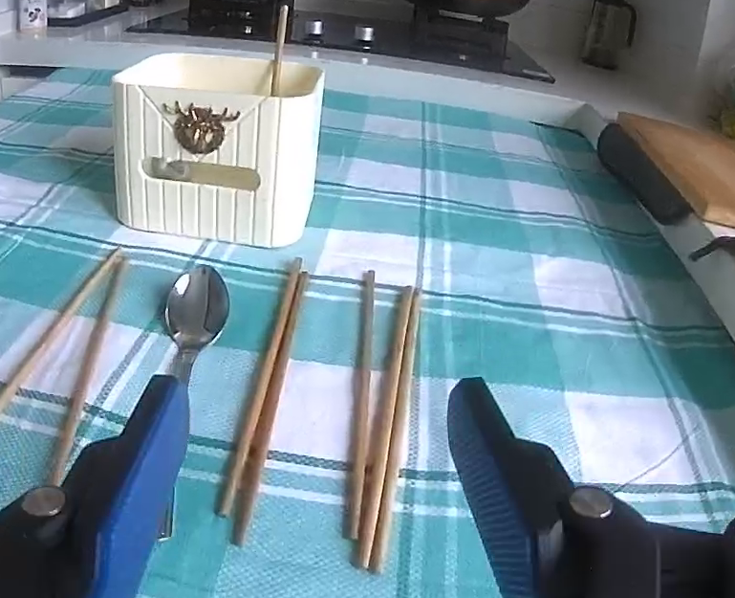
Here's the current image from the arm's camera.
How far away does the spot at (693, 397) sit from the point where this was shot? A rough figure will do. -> Approx. 37 centimetres
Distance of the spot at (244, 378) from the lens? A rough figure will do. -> Approx. 34 centimetres
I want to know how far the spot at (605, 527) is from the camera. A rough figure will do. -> Approx. 8 centimetres
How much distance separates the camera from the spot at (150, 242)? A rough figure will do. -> Approx. 45 centimetres
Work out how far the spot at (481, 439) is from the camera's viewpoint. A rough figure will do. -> Approx. 11 centimetres
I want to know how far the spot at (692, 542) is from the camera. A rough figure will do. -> Approx. 7 centimetres
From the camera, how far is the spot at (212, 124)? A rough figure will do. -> Approx. 41 centimetres
